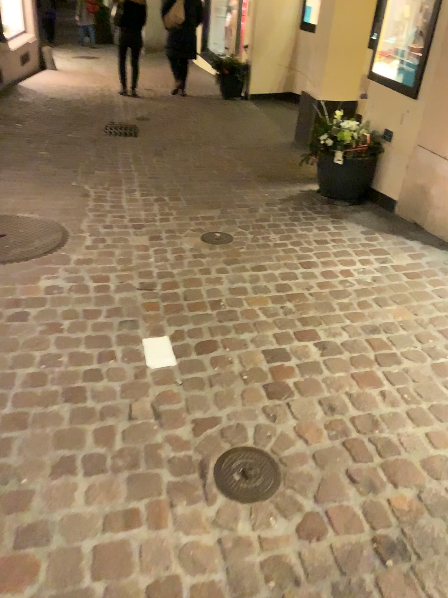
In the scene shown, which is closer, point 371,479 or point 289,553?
point 289,553

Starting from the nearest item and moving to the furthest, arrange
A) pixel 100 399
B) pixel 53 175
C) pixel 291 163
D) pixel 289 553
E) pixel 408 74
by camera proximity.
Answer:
pixel 289 553, pixel 100 399, pixel 408 74, pixel 53 175, pixel 291 163

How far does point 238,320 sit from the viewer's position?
226 centimetres

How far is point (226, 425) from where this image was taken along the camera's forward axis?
170 centimetres

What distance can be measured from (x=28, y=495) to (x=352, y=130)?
125 inches

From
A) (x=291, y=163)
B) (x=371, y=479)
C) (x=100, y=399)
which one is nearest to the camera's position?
(x=371, y=479)

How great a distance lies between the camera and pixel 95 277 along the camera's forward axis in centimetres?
256

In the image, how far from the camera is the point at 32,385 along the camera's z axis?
1807 millimetres

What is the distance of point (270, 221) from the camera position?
3.38 m

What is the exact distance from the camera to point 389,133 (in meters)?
3.49

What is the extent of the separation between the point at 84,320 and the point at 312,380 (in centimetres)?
104

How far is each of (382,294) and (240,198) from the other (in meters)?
1.63

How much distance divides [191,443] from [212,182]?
9.48ft

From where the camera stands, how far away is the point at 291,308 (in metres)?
2.37

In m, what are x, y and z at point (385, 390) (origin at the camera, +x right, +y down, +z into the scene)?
(0.61, 0.37, 1.85)

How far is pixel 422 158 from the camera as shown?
3.25 meters

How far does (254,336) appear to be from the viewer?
215 centimetres

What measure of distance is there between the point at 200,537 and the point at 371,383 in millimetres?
900

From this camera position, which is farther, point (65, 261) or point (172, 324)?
point (65, 261)

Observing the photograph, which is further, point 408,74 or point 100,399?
point 408,74

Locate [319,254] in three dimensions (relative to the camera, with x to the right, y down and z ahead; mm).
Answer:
(572, -224, 2928)

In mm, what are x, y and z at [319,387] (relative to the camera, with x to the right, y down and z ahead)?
(365, 359, 1865)

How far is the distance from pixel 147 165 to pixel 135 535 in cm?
363
